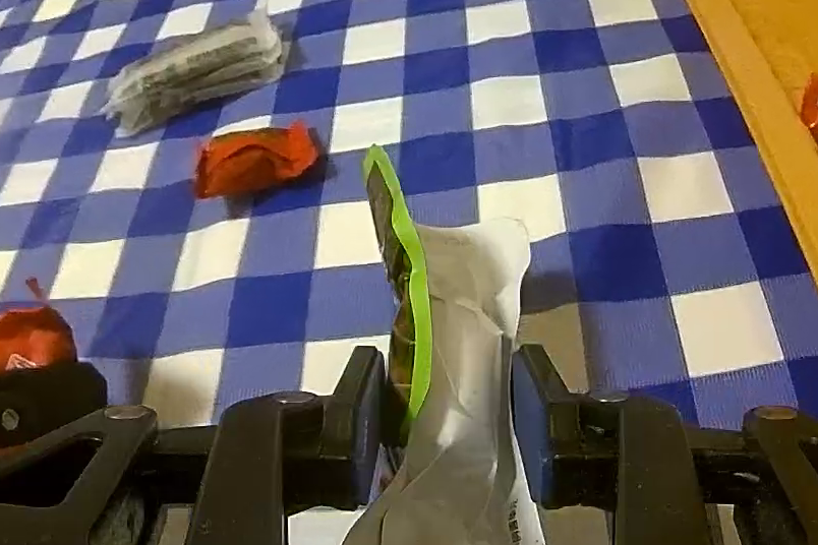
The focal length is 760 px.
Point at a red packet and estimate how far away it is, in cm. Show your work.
Position in the image: (258, 159)
Edge pixels: (195, 172), (317, 149)
Size in pixels = √((317 − 195)² + (172 − 149)²) = 124 px
Real size ≈ 4.7 cm
Distance from the camera = focal length × real size / size in pixels = 760 × 4.7 / 124 = 28.8 cm
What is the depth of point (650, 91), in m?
0.28
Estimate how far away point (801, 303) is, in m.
0.20
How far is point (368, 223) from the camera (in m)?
0.26
